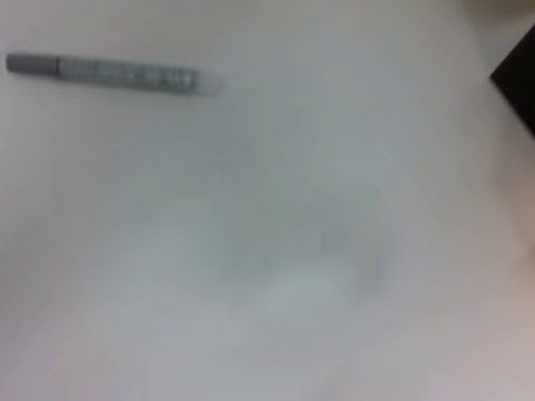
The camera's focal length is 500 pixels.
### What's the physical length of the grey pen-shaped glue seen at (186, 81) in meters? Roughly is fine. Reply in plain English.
Probably 0.13 m.

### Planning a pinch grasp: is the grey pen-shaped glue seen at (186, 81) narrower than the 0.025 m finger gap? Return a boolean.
true

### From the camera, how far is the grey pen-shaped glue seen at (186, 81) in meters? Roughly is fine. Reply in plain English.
Around 0.30 m.

